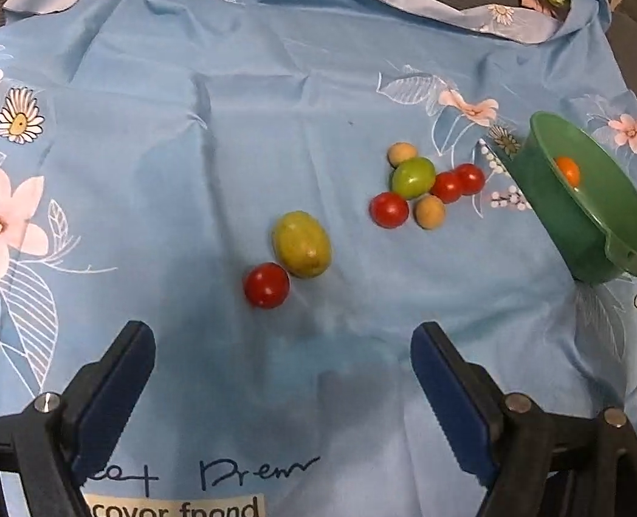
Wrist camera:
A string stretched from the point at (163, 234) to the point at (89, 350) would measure 9 centimeters.
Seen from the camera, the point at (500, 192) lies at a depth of 32 centimeters.
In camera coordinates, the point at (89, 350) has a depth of 18 centimeters.
